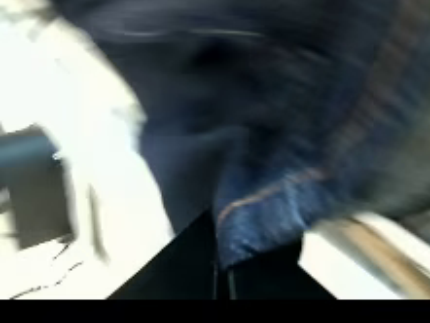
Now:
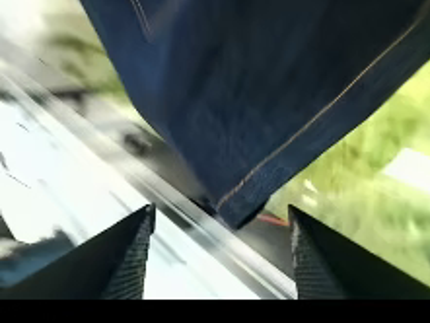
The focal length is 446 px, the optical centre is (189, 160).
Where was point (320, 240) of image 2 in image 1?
on the gripper
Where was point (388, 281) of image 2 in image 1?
on the gripper
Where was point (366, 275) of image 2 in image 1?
on the gripper
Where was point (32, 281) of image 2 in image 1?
on the gripper
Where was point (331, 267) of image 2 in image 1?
on the gripper
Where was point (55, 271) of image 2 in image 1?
on the gripper
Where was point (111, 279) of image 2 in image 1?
on the gripper
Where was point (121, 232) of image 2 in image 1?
on the gripper
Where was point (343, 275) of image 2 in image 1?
on the gripper
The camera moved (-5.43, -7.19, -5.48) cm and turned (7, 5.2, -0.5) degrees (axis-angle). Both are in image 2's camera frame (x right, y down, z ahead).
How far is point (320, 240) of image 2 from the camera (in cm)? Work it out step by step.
Same point in image 1: it moves with the camera, so can't triangulate
Depth by eye: about 14.0 cm
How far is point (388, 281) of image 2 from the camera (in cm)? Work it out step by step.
Same point in image 1: it moves with the camera, so can't triangulate
Depth by eye: about 11.1 cm
